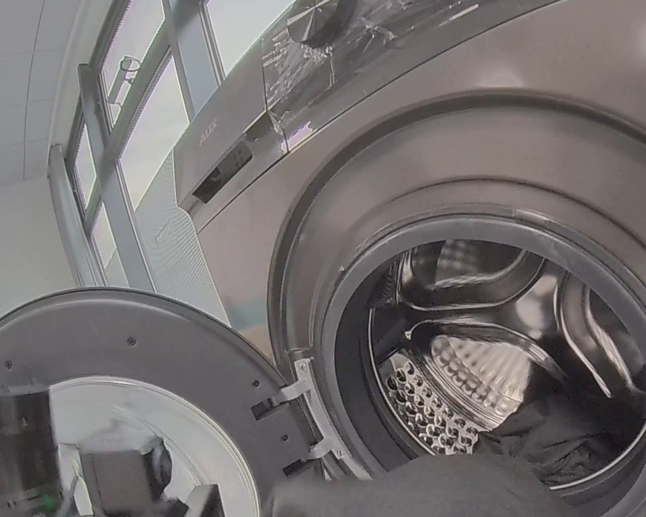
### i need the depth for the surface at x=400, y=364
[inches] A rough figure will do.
24 inches

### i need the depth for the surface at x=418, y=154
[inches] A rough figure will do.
9 inches

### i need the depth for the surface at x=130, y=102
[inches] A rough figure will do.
84 inches

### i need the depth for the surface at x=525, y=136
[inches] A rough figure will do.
7 inches

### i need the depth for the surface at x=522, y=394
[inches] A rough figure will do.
18 inches

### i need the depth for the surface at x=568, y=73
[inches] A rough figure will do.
6 inches

